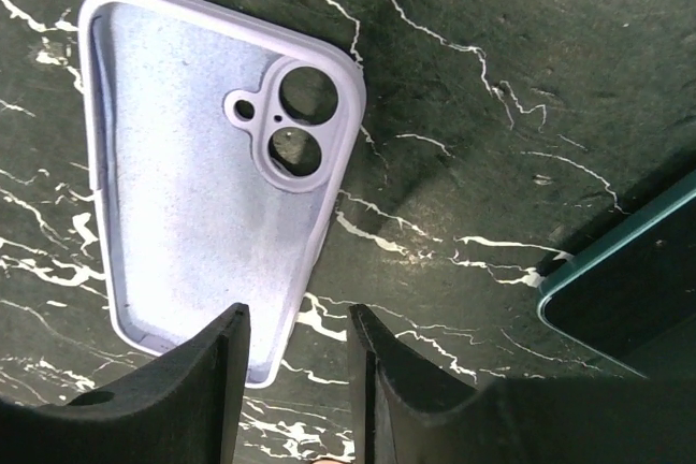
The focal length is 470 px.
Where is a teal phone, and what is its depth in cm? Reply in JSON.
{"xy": [669, 267], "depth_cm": 12.8}
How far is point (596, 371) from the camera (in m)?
0.177
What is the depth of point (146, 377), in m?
0.087
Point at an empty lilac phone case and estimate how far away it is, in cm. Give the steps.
Pixel: (199, 212)
Endpoints: (88, 151), (328, 225)
Size in pixels = √((328 − 88)² + (225 − 151)²) = 251 px
Real size ≈ 7.7 cm
Distance = focal length × real size / size in pixels = 470 × 7.7 / 251 = 14.4 cm
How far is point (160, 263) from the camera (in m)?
0.180
